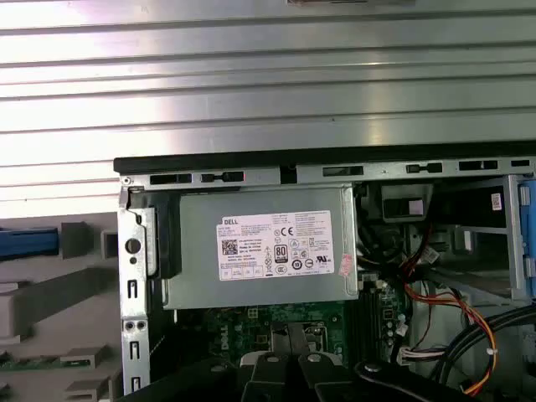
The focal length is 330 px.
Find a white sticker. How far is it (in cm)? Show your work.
Pixel: (276, 244)
Edges: (218, 249), (331, 241)
Size in pixels = sqrt((331 - 218)^2 + (249 - 241)^2) = 113 px
Real size: about 7.6 cm
Depth = focal length * real size / size in pixels = 330 * 7.6 / 113 = 22.2 cm
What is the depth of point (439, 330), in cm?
35.4
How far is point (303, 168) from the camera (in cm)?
21.5
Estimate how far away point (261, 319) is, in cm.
35.8
